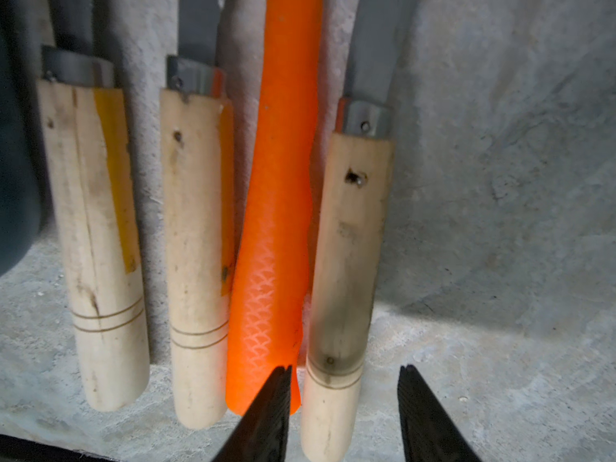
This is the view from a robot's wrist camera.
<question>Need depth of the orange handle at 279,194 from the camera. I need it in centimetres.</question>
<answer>8.9cm</answer>
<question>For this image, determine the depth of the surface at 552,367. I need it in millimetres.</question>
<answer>104mm</answer>
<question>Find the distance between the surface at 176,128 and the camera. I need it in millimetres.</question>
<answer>83mm</answer>
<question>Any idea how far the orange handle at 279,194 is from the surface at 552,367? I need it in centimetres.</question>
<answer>12.8cm</answer>
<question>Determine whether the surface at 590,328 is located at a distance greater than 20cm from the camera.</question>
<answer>No</answer>
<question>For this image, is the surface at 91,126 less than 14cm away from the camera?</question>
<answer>Yes</answer>
